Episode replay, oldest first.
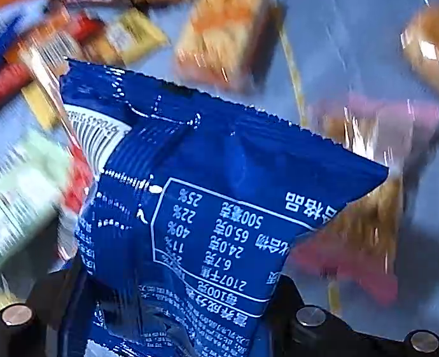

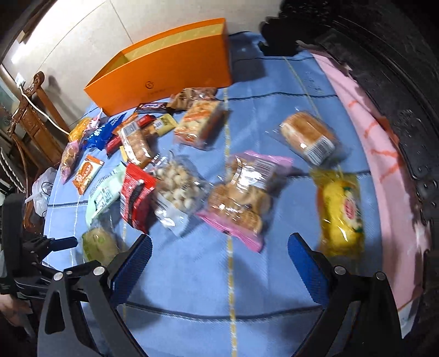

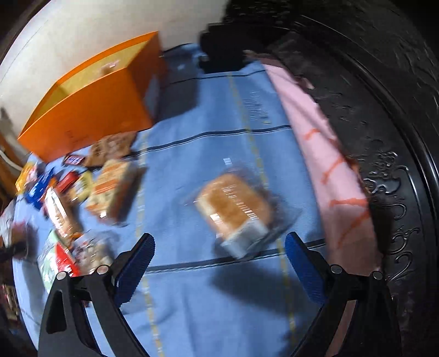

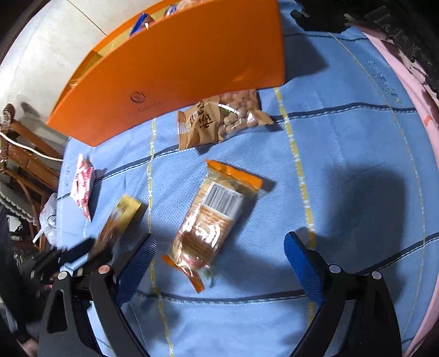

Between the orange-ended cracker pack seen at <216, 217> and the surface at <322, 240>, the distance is 0.091m.
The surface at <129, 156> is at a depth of 0.203m.
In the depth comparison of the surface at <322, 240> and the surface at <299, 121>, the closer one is the surface at <322, 240>.
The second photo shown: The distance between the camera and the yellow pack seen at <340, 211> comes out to 0.140m.
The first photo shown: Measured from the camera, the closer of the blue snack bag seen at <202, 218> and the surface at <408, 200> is the blue snack bag seen at <202, 218>.
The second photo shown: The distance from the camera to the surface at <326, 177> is 0.173m.
